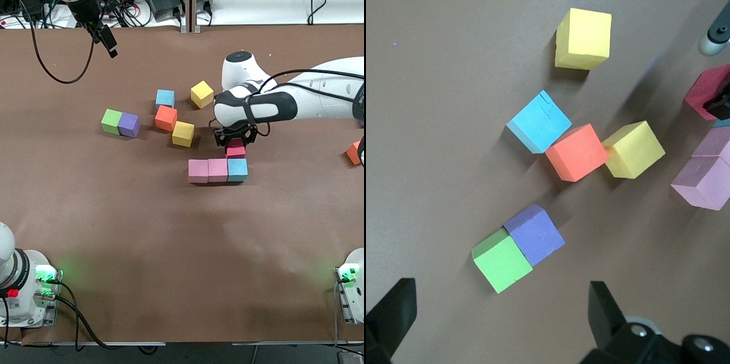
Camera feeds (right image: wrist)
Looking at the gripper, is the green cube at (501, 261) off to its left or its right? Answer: Left, I think.
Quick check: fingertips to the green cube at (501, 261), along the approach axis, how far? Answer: Approx. 23.2 centimeters.
